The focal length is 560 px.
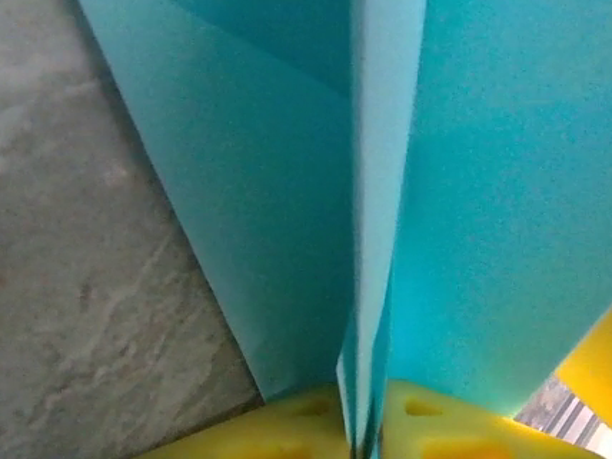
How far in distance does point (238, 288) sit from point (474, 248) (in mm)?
30

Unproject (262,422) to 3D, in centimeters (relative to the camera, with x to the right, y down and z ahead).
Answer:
(-0.6, 2.6, 7.7)

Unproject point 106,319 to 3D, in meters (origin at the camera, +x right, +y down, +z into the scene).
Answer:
(-0.022, 0.010, 0.066)

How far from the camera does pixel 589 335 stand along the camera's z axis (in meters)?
0.075

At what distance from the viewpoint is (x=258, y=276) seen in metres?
0.070

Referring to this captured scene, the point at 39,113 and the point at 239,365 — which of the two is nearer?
the point at 39,113

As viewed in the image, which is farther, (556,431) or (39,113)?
(556,431)

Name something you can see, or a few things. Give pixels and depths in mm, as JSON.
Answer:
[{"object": "paper", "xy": [535, 113], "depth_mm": 52}]

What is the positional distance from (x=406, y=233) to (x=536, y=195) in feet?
0.051

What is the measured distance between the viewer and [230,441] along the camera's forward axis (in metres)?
0.073

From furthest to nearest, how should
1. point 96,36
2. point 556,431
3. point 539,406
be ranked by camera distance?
point 556,431, point 539,406, point 96,36

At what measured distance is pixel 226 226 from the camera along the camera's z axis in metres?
0.066

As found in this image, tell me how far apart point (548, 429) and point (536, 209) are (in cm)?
17.3

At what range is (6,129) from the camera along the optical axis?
0.171ft

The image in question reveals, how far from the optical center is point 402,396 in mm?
82

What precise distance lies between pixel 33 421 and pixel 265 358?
1.14 inches

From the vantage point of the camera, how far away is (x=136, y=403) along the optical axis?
73 millimetres

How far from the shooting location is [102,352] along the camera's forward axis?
0.220 ft
